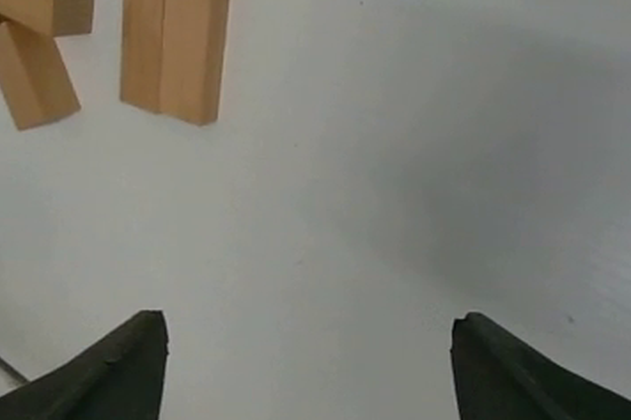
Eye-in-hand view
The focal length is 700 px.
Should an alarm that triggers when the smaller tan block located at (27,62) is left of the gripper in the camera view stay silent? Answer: no
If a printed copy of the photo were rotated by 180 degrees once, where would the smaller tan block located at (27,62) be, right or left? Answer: right
